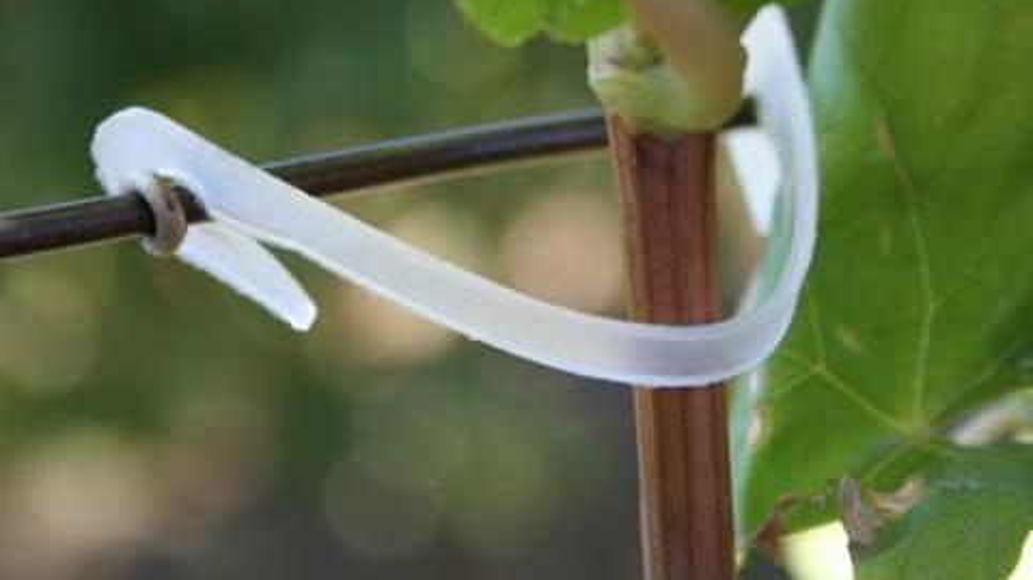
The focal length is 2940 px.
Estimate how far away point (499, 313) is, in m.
0.262
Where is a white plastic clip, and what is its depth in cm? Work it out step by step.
Location: (469, 292)
Opposite edges: (106, 188), (811, 253)
Span in the image = sqrt((811 - 106)^2 + (253 - 188)^2) = 708 px
True span ≈ 6.5 cm
Depth = focal length * true span / span in the image = 2940 * 6.5 / 708 = 27.0 cm
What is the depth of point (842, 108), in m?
0.336
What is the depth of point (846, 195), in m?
0.332
